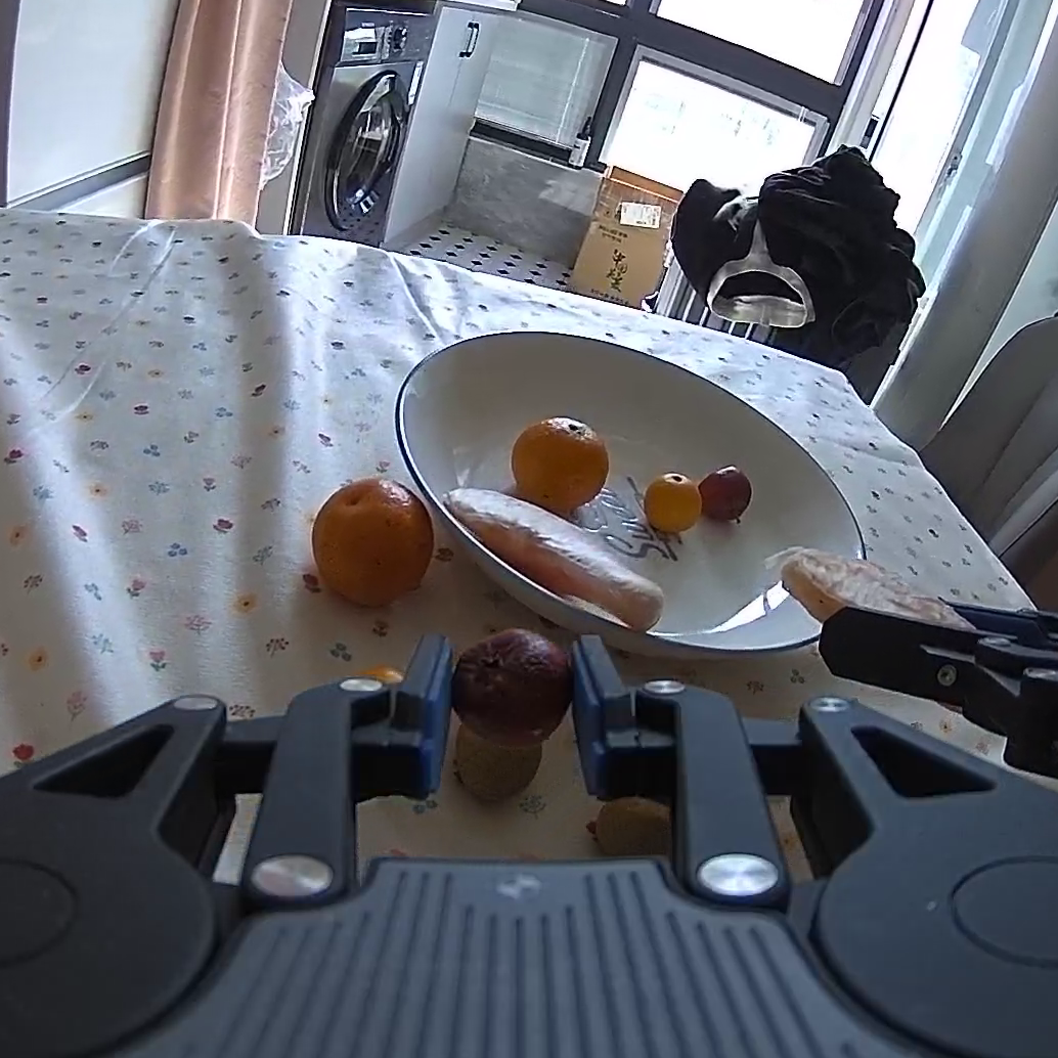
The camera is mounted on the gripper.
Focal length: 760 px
Width of the small orange fruit seen at (372, 526) please. Report lengths in millimeters.
=> 41 mm.
Camera distance of the small orange fruit seen at (372, 526), in millimeters?
=> 242 mm.
